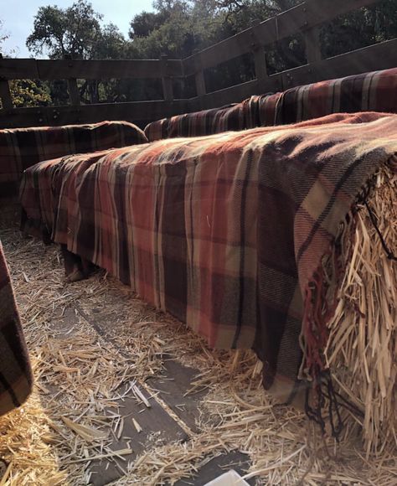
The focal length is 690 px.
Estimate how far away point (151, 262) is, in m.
3.10
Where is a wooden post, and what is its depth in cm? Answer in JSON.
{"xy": [259, 54], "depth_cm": 449.3}
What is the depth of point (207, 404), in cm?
276.6
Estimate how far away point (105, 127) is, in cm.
480.7
